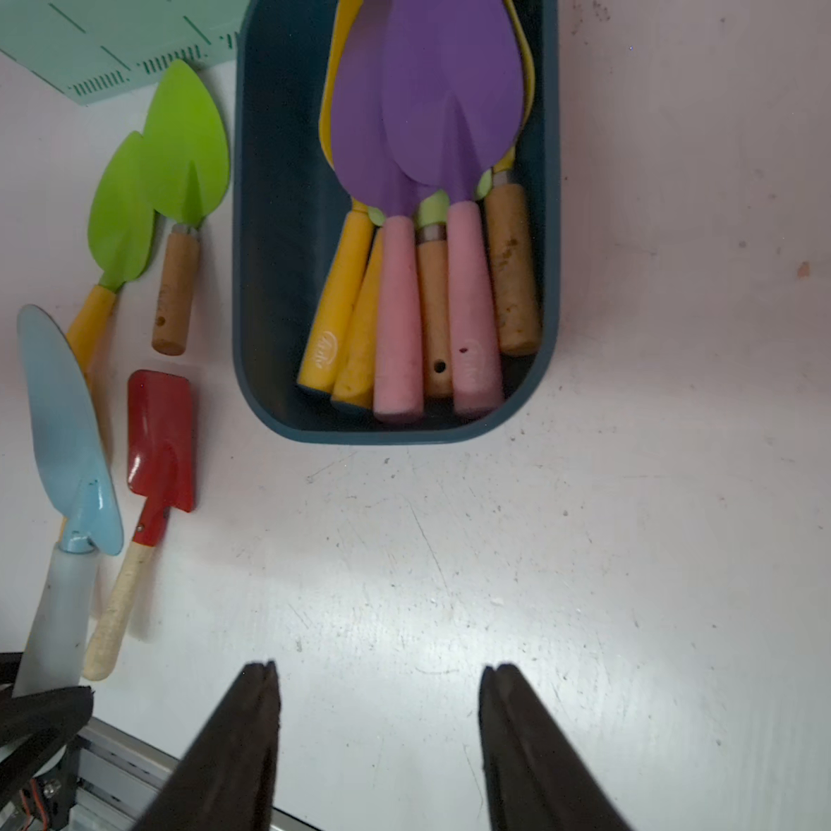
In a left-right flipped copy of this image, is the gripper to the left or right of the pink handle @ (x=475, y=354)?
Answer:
Right.
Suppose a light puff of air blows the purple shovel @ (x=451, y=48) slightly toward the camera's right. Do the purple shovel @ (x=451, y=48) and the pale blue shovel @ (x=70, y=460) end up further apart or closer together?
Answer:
Further apart.
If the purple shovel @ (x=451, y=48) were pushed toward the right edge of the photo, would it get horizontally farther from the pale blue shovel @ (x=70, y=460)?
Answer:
Yes.
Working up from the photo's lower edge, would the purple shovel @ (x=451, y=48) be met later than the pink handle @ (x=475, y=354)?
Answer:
Yes.
